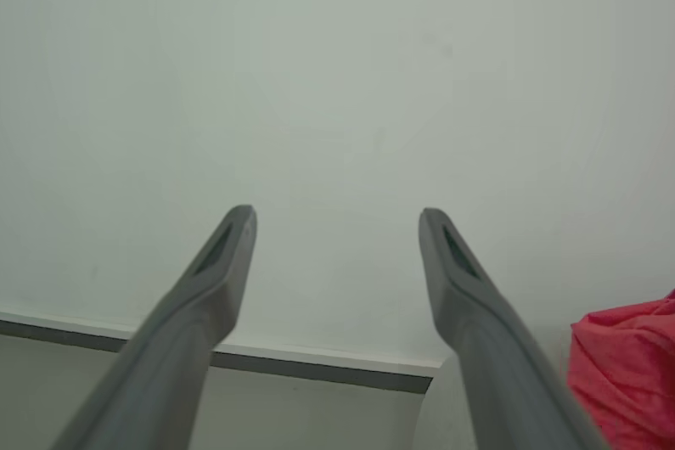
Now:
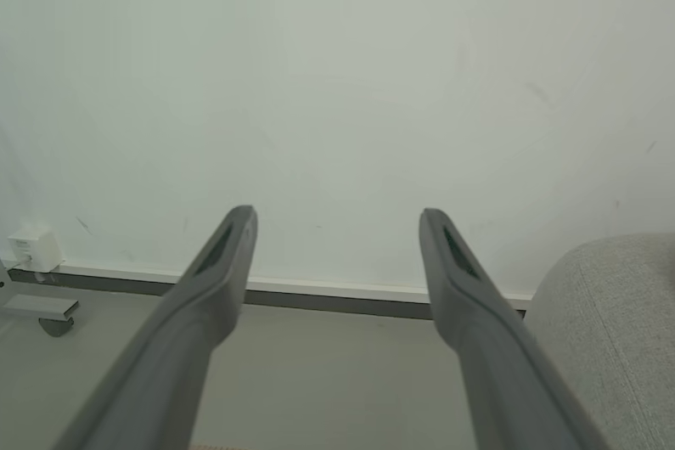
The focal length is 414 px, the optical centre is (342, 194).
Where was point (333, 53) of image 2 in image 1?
[257, 113]
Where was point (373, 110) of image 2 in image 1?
[296, 172]
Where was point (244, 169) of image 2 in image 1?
[162, 219]
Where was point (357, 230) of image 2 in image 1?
[276, 289]
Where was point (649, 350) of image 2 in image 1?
out of view
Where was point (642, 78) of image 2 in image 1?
[550, 164]
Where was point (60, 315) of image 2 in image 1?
out of view
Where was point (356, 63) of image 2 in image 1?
[280, 125]
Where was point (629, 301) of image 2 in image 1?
hidden
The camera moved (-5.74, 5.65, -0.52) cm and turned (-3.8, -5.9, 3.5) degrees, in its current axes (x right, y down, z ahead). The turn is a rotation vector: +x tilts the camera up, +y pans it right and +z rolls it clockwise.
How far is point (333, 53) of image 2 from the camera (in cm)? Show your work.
Match in image 1: (257, 113)
Lens distortion: small
Corrected for the turn = (257, 113) rotated by (3.8, 5.9, -3.5) degrees = (294, 90)
Shift in x = 294 - 333 = -39 px
Pixels from centre = 294 - 342 = -48 px
Depth = (focal length · move right - pixels from centre · move ahead) / shift = (414 · (-5.74) - (-48) · (-0.52)) / (-39) = (-2376.36 - 24.96) / (-39) = -2401.32 / (-39) = 61.6 cm
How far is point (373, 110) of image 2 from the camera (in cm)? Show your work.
Match in image 1: (296, 172)
Lens distortion: small
Corrected for the turn = (296, 172) rotated by (3.8, 5.9, -3.5) degrees = (337, 146)
Shift in x = 337 - 373 = -36 px
Pixels from centre = 337 - 342 = -5 px
Depth = (focal length · move right - pixels from centre · move ahead) / shift = (414 · (-5.74) - (-5) · (-0.52)) / (-36) = (-2376.36 - 2.6) / (-36) = -2378.96 / (-36) = 66.1 cm
